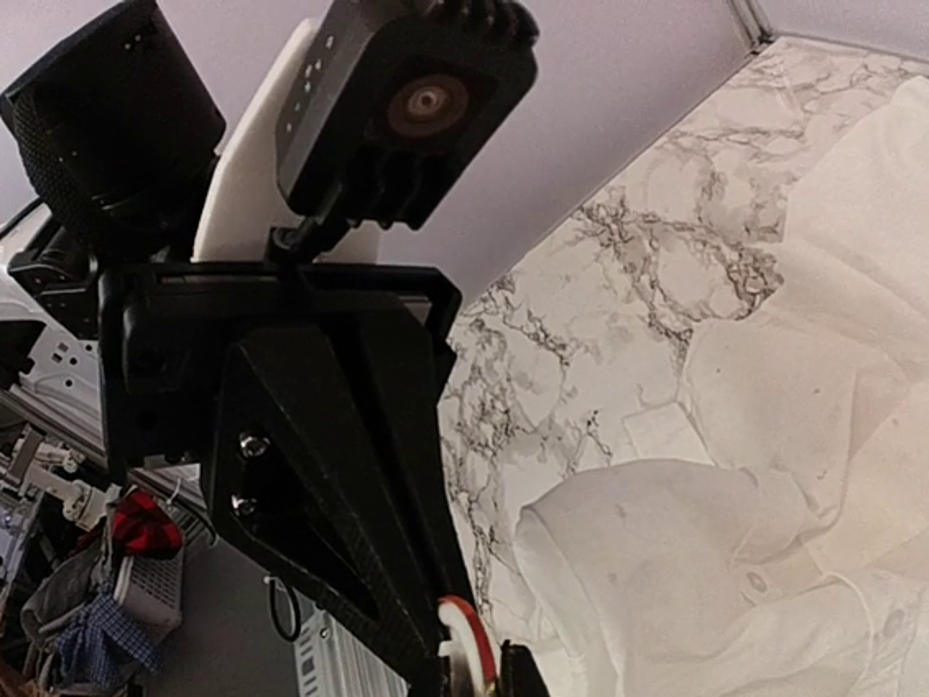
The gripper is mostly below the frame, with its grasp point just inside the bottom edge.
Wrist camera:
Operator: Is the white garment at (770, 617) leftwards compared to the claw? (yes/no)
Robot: No.
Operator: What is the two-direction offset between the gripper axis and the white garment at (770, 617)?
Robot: 10.9 cm to the right and 5.7 cm down.
